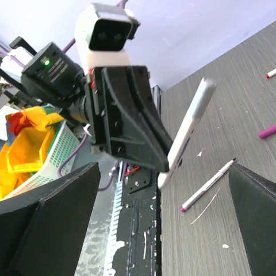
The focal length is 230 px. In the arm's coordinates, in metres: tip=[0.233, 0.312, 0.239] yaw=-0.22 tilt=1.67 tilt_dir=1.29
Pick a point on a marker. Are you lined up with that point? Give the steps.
Marker: pixel (188, 129)
Going straight down, the gripper lands at: (265, 265)
Offset right in the picture ≈ 0.014 m (as if seen from straight overhead; perspective puts the point's pixel left of the landing spot)
Offset up in the picture ≈ 0.044 m
Picture right, in the arm's axes = (cos(yaw), sin(yaw)) = (cos(-0.22), sin(-0.22)) = (0.976, -0.218)
Picture up, in the arm's axes = (-sin(yaw), cos(yaw)) = (0.218, 0.976)
Move = offset right × picture right + offset up × picture up = 0.014 × (0.976, -0.218) + 0.044 × (0.218, 0.976) = (0.023, 0.040) m
New position = tip + move = (0.233, 0.312) + (0.023, 0.040) = (0.256, 0.352) m
Length of the move = √(0.023² + 0.040²) = 0.046 m
Lined up (within 0.02 m)? 0.046 ≥ 0.02, so no
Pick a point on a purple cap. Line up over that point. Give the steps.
Purple cap: pixel (271, 130)
Going straight down, the gripper lands at: (265, 265)
Offset right in the picture ≈ 0.076 m
Offset up in the picture ≈ 0.192 m
Picture right, in the arm's axes = (cos(yaw), sin(yaw)) = (cos(-0.22), sin(-0.22)) = (0.976, -0.218)
Picture up, in the arm's axes = (-sin(yaw), cos(yaw)) = (0.218, 0.976)
Move = offset right × picture right + offset up × picture up = 0.076 × (0.976, -0.218) + 0.192 × (0.218, 0.976) = (0.116, 0.171) m
New position = tip + move = (0.233, 0.312) + (0.116, 0.171) = (0.349, 0.483) m
Length of the move = √(0.116² + 0.171²) = 0.207 m
Already lined up (within 0.02 m)? 0.207 ≥ 0.02, so no
